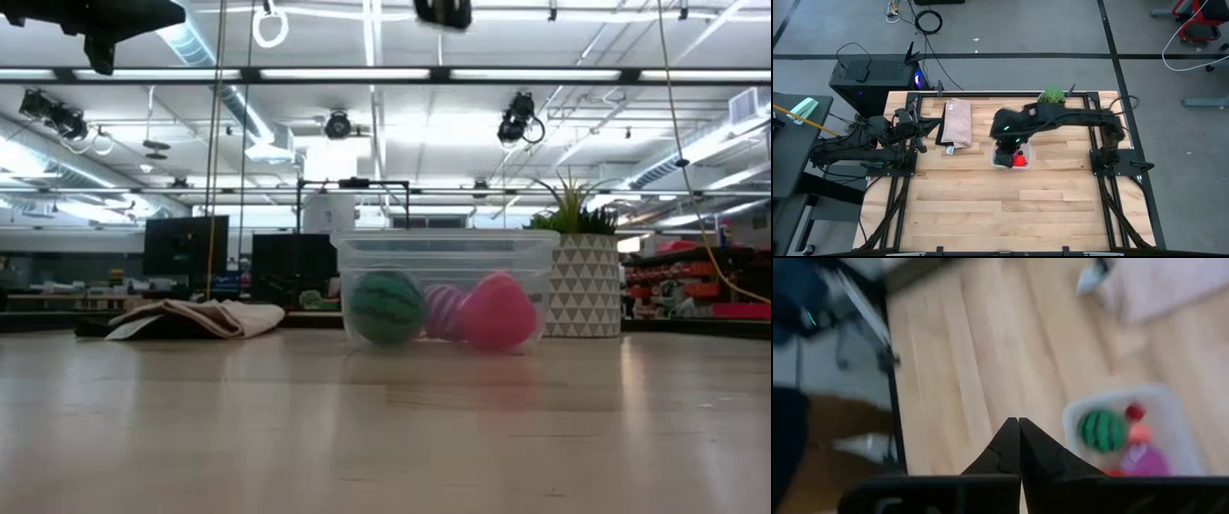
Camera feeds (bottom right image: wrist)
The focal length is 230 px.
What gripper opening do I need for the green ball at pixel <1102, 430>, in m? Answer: 0.060 m
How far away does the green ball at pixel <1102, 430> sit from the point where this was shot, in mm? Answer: 277 mm
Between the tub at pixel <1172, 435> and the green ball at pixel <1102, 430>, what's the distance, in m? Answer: 0.106 m
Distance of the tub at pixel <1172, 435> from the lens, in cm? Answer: 30.1 cm
